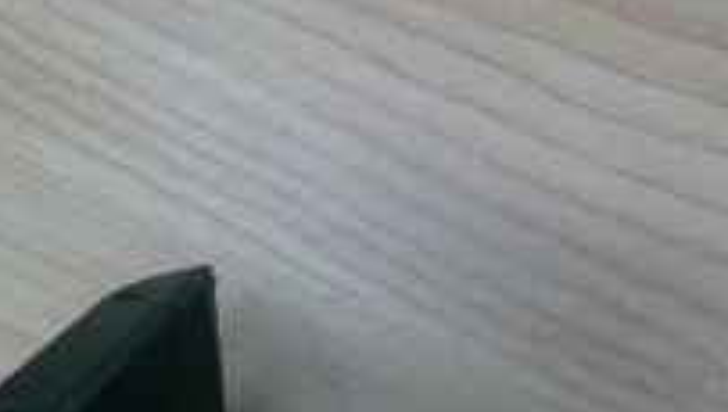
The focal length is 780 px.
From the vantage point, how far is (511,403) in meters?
0.101

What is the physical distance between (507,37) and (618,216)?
0.039 meters

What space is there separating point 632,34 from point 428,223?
2.01 inches

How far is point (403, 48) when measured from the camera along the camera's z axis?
136 millimetres

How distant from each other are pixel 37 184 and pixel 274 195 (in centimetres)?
3.7

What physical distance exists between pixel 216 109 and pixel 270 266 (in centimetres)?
3.1

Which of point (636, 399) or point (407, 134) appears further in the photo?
point (407, 134)

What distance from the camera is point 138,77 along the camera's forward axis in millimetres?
138

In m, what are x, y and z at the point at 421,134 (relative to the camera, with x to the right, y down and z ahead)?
(0.010, -0.011, 0.126)

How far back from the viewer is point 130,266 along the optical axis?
4.68 inches

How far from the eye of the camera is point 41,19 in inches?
5.82

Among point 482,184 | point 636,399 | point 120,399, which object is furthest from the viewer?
point 482,184

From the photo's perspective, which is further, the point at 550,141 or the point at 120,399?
the point at 550,141

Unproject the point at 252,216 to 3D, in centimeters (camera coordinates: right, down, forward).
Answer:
(-1.6, 0.2, 12.1)

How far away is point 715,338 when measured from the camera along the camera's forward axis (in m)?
0.102

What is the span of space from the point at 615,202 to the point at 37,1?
4.25 inches

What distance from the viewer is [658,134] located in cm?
12.1

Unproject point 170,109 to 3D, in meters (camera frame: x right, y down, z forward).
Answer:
(-0.031, -0.015, 0.134)

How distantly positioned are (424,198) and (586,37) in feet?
0.139

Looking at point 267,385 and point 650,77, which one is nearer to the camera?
point 267,385

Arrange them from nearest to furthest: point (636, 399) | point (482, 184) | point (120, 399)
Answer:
point (120, 399)
point (636, 399)
point (482, 184)

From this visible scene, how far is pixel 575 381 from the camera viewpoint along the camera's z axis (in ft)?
0.332

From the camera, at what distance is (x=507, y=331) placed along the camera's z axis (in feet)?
0.349
